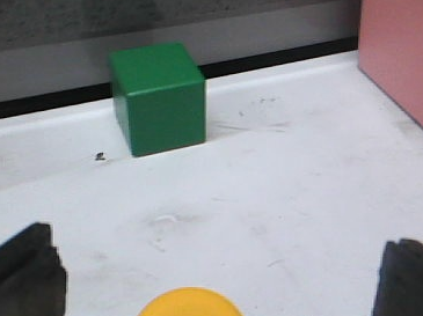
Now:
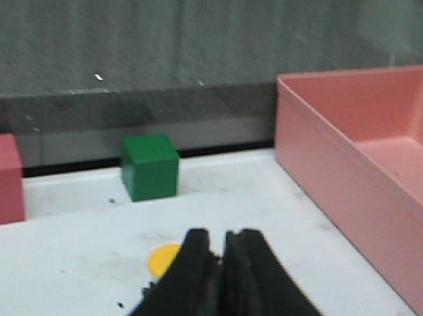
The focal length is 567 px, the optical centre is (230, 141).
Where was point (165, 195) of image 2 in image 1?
[186, 141]
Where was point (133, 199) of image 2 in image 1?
[135, 152]
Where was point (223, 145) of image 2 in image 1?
[275, 52]
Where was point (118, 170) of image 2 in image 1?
[111, 104]
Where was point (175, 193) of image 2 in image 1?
[203, 137]
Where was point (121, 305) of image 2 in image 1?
out of view
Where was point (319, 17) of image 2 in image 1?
out of view
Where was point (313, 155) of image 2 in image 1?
out of view
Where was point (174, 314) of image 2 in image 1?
on the gripper
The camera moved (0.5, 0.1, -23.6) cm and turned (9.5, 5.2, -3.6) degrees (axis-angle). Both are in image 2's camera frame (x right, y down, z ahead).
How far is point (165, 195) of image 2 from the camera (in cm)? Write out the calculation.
Same point in image 1: (186, 141)
Lens distortion: small
With the camera's turn undone = (186, 141) rotated by (-9.5, -5.2, 3.6) degrees = (130, 232)
Disparity in y = 232 − 195 = 37 px
Pixels from centre = 232 − 141 = 91 px
Depth = (focal length × move down − pixels from centre × move ahead) / disparity = (567 × 0.1 − 91 × (-23.6)) / 37 = (56.7 − (-2147.6)) / 37 = 2204.3 / 37 = 59.6 cm
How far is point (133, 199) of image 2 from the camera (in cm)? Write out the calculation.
Same point in image 1: (135, 152)
Lens distortion: small
With the camera's turn undone = (135, 152) rotated by (-9.5, -5.2, 3.6) degrees = (75, 240)
Disparity in x = 75 − 133 = -58 px
Pixels from centre = 75 − 230 = -155 px
Depth = (focal length × move right − pixels from centre × move ahead) / disparity = (567 × 0.5 − (-155) × (-23.6)) / (-58) = (283.5 − 3658) / (-58) = -3374.5 / (-58) = 58.2 cm
